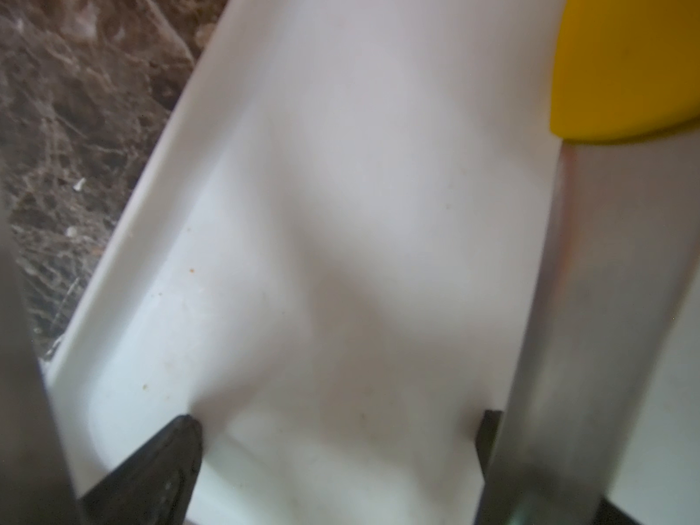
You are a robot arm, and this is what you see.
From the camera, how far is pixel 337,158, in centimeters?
8.4 centimeters.

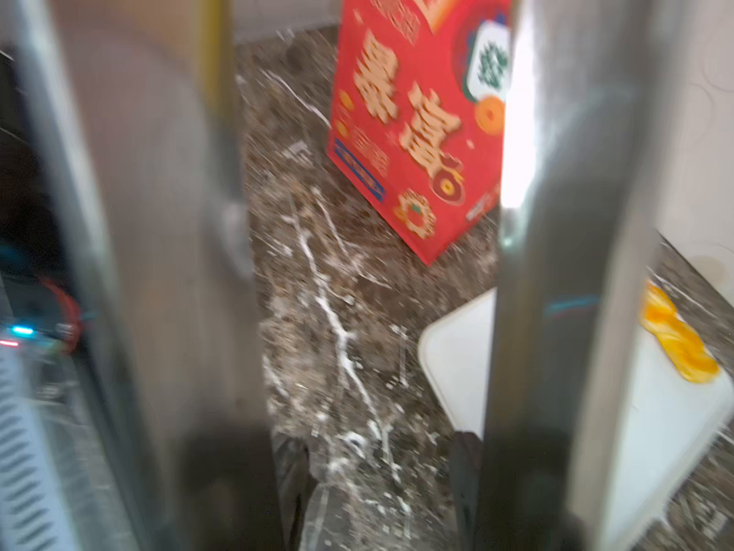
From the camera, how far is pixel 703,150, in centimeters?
45.0 centimeters.

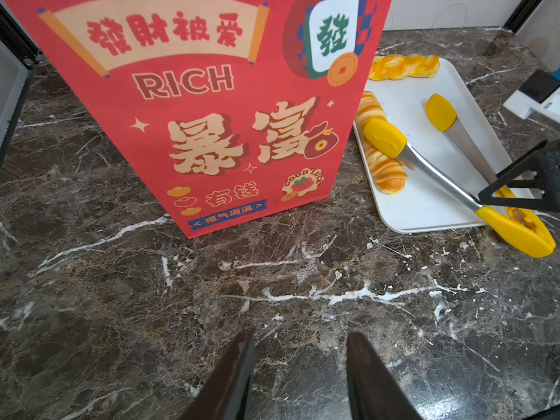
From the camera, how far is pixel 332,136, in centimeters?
24.6 centimeters.

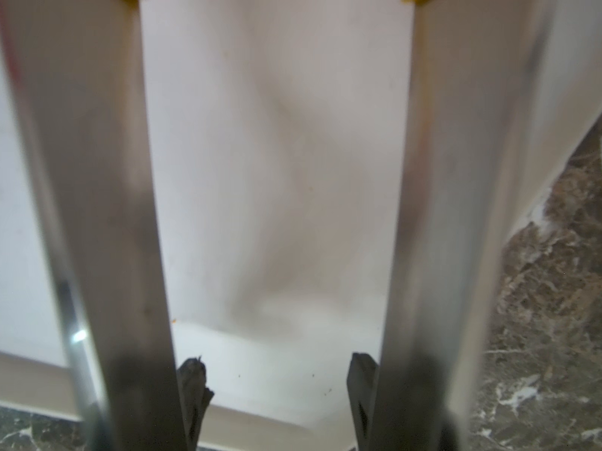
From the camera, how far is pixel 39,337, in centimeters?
9.4 centimeters.

